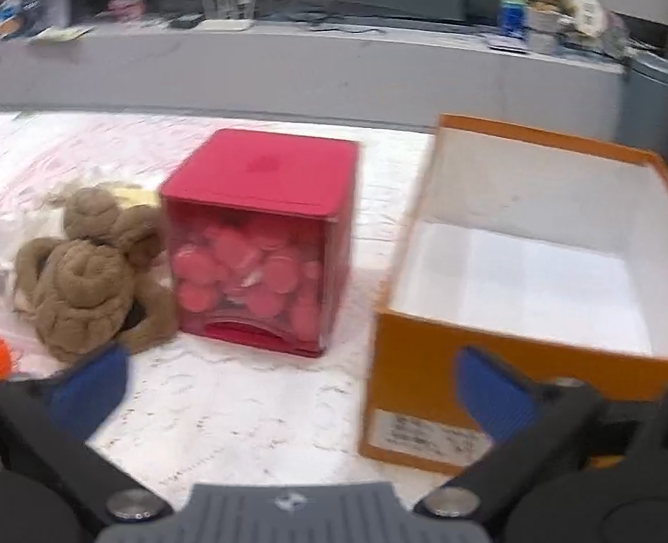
**Question:** For the spot at (144, 124) and the spot at (358, 6), whose distance to the camera is larger? Tell me briefly.
**Answer:** The spot at (358, 6) is the more distant one.

**Question:** As seen in the photo, which lies farther from the camera: the spot at (574, 275) or the spot at (155, 240)? Tell me briefly.
**Answer:** The spot at (574, 275) is further away.

**Question:** If I'm looking through this camera, how far away is the spot at (258, 464)? (in inches) Tell me briefly.
**Answer:** About 11.7 in from the camera.

**Question:** Which of the two, the spot at (576, 210) or the spot at (345, 390), is further from the camera? Tell me briefly.
**Answer:** The spot at (576, 210) is the farther one.

**Question:** Work out how far the spot at (155, 240) is from the spot at (574, 275). (in inches) Tell me briefly.
**Answer:** About 14.1 in.

**Question:** I want to know how far the spot at (144, 124) is from the spot at (576, 210). (in inches) Tell me briefly.
**Answer:** About 22.3 in apart.

**Question:** Estimate the true distance between the spot at (258, 464) and the spot at (345, 390). (in inches) Tell me briefly.
**Answer:** 3.1 in

